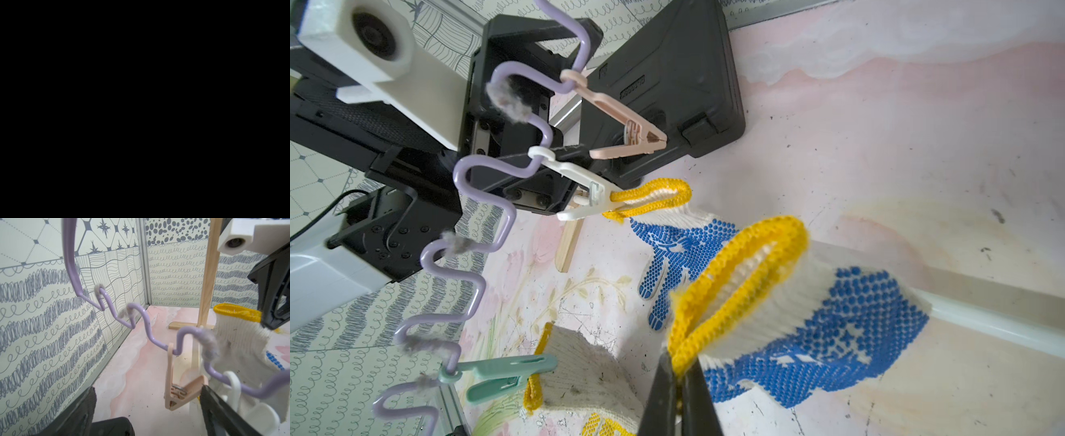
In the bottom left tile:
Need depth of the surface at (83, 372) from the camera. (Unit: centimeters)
Maybe 32.9 centimeters.

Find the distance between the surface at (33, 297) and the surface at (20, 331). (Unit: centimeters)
5.6 centimeters

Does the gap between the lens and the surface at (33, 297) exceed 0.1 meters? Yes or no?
Yes.

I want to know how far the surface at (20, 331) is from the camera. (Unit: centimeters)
Depth: 20.2 centimeters.

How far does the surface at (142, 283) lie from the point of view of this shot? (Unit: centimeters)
It's 64.9 centimeters away.

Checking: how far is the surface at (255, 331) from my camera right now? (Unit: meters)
The camera is 0.144 meters from the surface at (255, 331).

